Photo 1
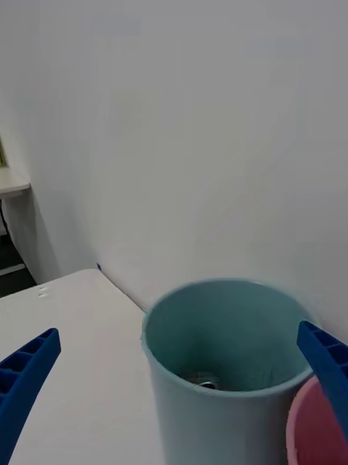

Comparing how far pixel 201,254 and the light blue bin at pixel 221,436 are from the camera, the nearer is the light blue bin at pixel 221,436.
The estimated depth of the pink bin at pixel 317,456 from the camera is 23.4 cm.
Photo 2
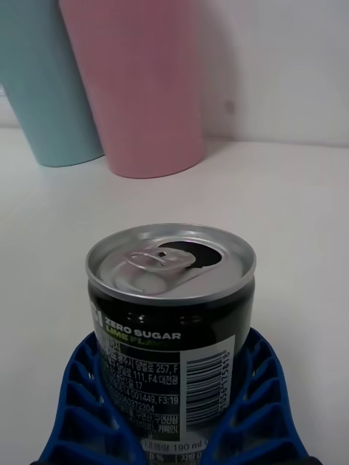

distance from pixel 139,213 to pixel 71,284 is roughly 11.3 cm
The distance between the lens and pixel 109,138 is 37.5 cm.
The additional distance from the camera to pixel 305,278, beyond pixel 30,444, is 6.5 cm.
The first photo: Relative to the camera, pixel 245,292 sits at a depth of 36.2 cm.
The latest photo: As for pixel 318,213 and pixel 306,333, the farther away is pixel 318,213.
